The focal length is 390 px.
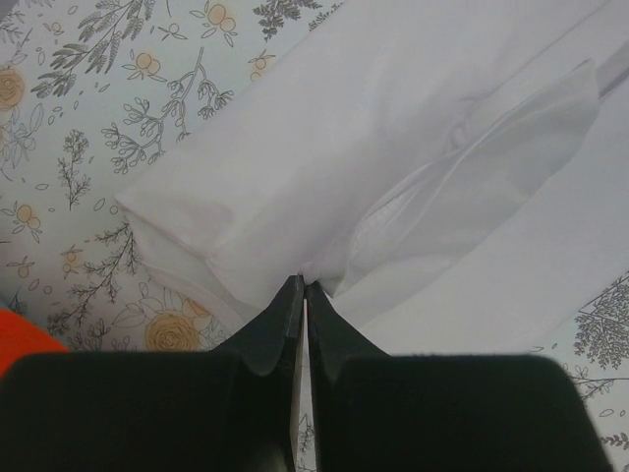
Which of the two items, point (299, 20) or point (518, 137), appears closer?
point (518, 137)

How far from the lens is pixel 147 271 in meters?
0.266

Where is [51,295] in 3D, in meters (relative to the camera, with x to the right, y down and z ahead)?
(-0.185, 0.040, 0.276)

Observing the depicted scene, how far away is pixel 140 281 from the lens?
10.54 inches

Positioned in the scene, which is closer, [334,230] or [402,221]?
[402,221]

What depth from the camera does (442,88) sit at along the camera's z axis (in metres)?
0.235

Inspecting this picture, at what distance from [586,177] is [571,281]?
64mm

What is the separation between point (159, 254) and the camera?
264mm

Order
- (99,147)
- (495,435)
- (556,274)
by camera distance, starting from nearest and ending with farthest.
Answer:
(495,435)
(556,274)
(99,147)

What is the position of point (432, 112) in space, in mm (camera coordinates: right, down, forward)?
(78, -78, 237)

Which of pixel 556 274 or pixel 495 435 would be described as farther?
pixel 556 274

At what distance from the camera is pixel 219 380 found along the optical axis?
32 millimetres

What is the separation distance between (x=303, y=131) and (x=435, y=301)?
0.453 ft

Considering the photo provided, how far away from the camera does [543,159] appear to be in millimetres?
214

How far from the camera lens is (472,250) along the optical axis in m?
0.238

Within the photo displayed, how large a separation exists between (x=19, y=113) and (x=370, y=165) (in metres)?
0.247

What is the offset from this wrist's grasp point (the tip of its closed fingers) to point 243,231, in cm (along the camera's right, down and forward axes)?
(-4.1, -2.3, 10.9)

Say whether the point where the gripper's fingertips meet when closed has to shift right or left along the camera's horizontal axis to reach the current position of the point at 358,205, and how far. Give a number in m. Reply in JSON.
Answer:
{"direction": "right", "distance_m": 0.034}

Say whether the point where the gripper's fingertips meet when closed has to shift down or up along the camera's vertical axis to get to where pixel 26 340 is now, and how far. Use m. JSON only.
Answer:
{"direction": "down", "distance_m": 0.030}

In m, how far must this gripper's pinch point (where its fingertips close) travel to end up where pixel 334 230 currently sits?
0.109

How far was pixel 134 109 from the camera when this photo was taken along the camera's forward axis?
0.258 m

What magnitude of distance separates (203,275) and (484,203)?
0.181 meters

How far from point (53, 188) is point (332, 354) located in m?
0.273

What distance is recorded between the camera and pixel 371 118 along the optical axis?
0.792 ft

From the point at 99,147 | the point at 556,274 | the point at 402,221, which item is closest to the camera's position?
the point at 402,221

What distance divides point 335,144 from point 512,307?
15.2 cm

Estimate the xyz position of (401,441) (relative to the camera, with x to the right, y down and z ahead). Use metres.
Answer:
(0.007, 0.015, 0.029)
